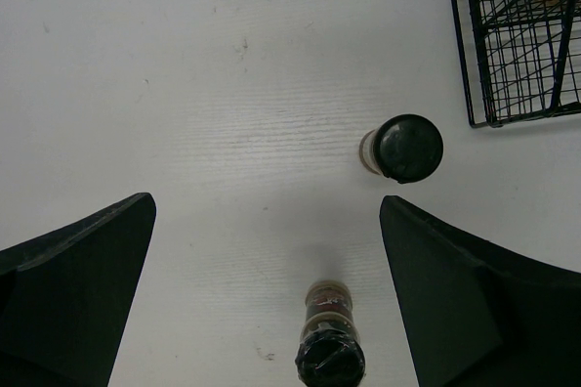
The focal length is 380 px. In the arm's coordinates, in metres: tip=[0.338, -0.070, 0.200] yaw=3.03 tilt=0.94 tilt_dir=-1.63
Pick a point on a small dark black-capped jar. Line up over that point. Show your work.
Small dark black-capped jar: at (329, 360)
Spot straight below the gripper: (289, 190)
Error right in the image ≈ 0.029 m
Error up in the image ≈ -0.097 m
Image right, in the arm's axes = (cos(yaw), sin(yaw)) = (cos(3.03), sin(3.03)) = (-0.994, 0.111)
Image up, in the arm's axes = (-sin(yaw), cos(yaw)) = (-0.111, -0.994)
Move = error right * image right + error up * image up = 0.029 * (-0.994, 0.111) + (-0.097) * (-0.111, -0.994) = (-0.018, 0.100) m
Target = tip + move = (0.338, -0.070) + (-0.018, 0.100) = (0.320, 0.030) m
Length of the move = sqrt((-0.018)^2 + 0.100^2) = 0.102 m
Lined up before moving (within 0.02 m)? 0.102 >= 0.02, so no
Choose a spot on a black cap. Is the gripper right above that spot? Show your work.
Black cap: at (407, 147)
Spot straight below the gripper: (289, 190)
Error right in the image ≈ 0.075 m
Error up in the image ≈ 0.029 m
Image right, in the arm's axes = (cos(yaw), sin(yaw)) = (cos(3.03), sin(3.03)) = (-0.994, 0.111)
Image up, in the arm's axes = (-sin(yaw), cos(yaw)) = (-0.111, -0.994)
Move = error right * image right + error up * image up = 0.075 * (-0.994, 0.111) + 0.029 * (-0.111, -0.994) = (-0.078, -0.021) m
Target = tip + move = (0.338, -0.070) + (-0.078, -0.021) = (0.260, -0.091) m
Length of the move = sqrt((-0.078)^2 + (-0.021)^2) = 0.081 m
Lined up (within 0.02 m)? 0.081 >= 0.02, so no
